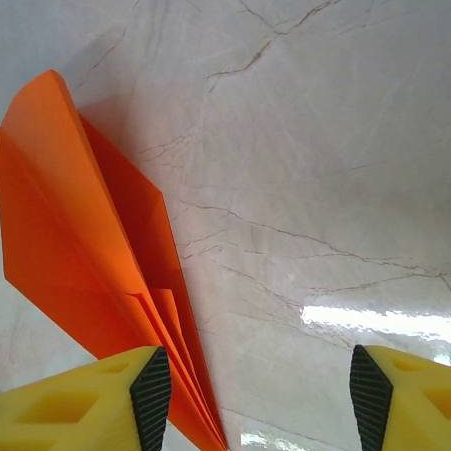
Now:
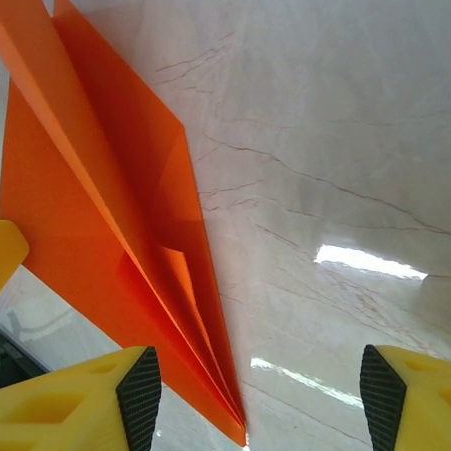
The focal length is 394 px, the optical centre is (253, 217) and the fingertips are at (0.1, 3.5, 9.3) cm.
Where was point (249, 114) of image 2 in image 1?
[210, 181]
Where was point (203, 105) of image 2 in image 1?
[176, 177]
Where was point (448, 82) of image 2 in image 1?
[336, 152]
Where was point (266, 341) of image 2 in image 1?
[237, 365]
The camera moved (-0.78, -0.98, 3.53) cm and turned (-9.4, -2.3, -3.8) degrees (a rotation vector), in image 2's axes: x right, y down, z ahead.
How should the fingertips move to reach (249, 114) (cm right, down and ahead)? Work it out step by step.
Same point in image 1: (210, 181)
Lens distortion: small
With the camera's turn undone = (210, 181) rotated by (9.4, 2.3, 3.8) degrees = (230, 112)
Disparity in x = 230 − 249 = -19 px
Pixels from centre = 230 − 253 = -23 px
Depth = (focal length × move right − pixels from centre × move ahead) ÷ disparity = (394 × (-0.78) − (-23) × 3.53) ÷ (-19) = (-307.32 − (-81.19)) ÷ (-19) = -226.13 ÷ (-19) = 11.9 cm
Right of the camera = (x − centre x) × depth ÷ focal length = (249 − 253) × 11.9 ÷ 394 = -0.1 cm
Down from the camera = (y − centre y) × depth ÷ focal length = (114 − 217) × 11.9 ÷ 394 = -3.1 cm
From the fingertips = (right, down, depth) − fingertips = (-0.1, -3.1, 11.9) − (0.1, 3.5, 9.3) = (-0.2, -6.6, 2.6) cm
Would closing now pinch that exact spot? no
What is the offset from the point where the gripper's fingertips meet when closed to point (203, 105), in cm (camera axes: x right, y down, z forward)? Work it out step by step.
Same point in image 1: (176, 177)
Lens distortion: small
With the camera's turn undone = (176, 177) rotated by (9.4, 2.3, 3.8) degrees = (195, 106)
Disparity in x = 195 − 203 = -8 px, too small to triangulate
Depth ≈ 12.8 cm
Right of the camera = (x − centre x) × depth ÷ focal length = (203 − 253) × 12.8 ÷ 394 = -1.6 cm
Down from the camera = (y − centre y) × depth ÷ focal length = (105 − 217) × 12.8 ÷ 394 = -3.6 cm
From the fingertips = (right, down, depth) − fingertips = (-1.6, -3.6, 12.8) − (0.1, 3.5, 9.3) = (-1.7, -7.1, 3.5) cm
Would closing now pinch that exact spot? no
